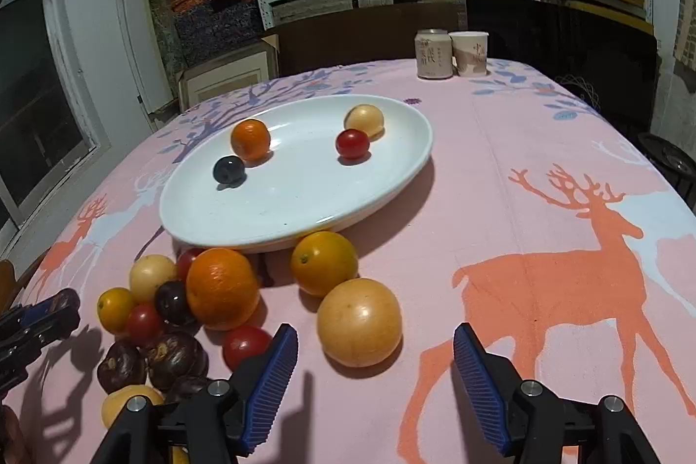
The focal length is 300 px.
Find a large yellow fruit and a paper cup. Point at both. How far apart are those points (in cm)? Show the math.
Large yellow fruit: at (358, 322), depth ≈ 13.1 cm
Paper cup: at (469, 51), depth ≈ 42.2 cm
Offset in the image plane ≈ 41.3 cm
Depth offset = 42.2 - 13.1 = 29.1 cm
Straight-line distance = √(offset in the image plane² + depth offset²) = √(41.3² + 29.1²) = 50.5 cm
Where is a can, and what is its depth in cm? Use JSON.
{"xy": [431, 53], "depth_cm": 42.8}
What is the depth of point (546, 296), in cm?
15.2
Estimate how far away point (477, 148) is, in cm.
27.2
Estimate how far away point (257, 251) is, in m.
0.176
